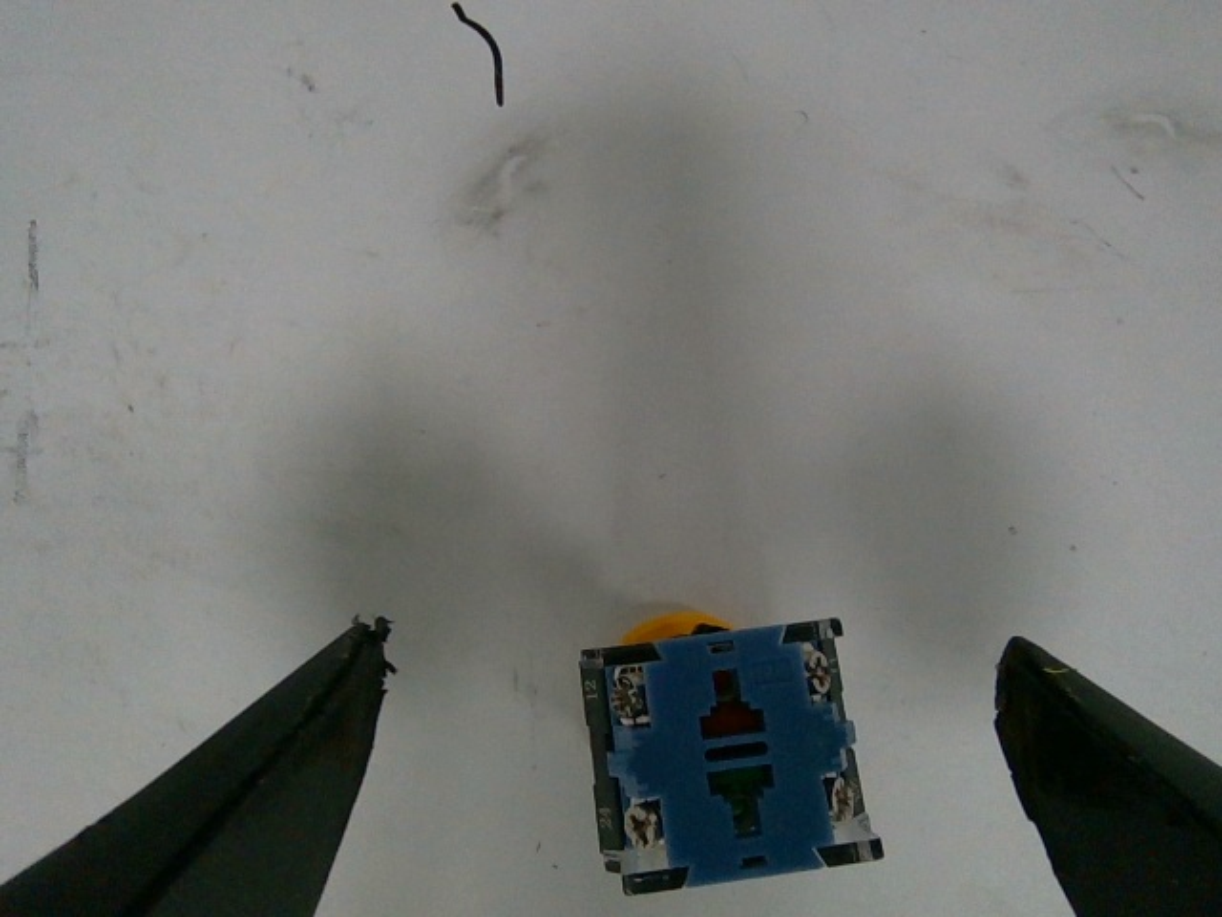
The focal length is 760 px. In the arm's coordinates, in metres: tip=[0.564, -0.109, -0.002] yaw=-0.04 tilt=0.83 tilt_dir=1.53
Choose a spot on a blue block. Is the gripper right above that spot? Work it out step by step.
Blue block: at (726, 755)
Where the gripper would land: (678, 628)
Gap right in the picture ≈ 0.007 m
Gap up in the picture ≈ -0.016 m
Picture right, in the arm's axes = (cos(yaw), sin(yaw)) = (cos(-0.04), sin(-0.04)) = (0.999, -0.040)
Picture up, in the arm's axes = (-sin(yaw), cos(yaw)) = (0.040, 0.999)
Move = gap right × picture right + gap up × picture up = 0.007 × (0.999, -0.040) + (-0.016) × (0.040, 0.999) = (0.006, -0.016) m
Target = tip + move = (0.564, -0.109) + (0.006, -0.016) = (0.570, -0.125) m
Length of the move = √(0.006² + (-0.016)²) = 0.017 m
Lined up (within 0.02 m)? 0.017 < 0.02, so yes
